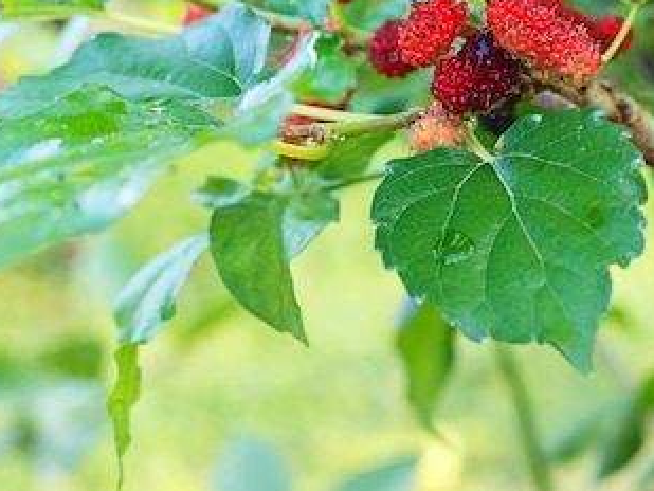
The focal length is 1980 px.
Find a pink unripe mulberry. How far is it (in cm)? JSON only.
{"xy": [542, 37], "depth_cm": 38.7}
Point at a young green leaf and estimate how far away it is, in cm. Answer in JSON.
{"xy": [100, 130], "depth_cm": 36.8}
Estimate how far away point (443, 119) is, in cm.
39.9
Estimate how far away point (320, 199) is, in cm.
44.7
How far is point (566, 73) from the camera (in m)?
0.393
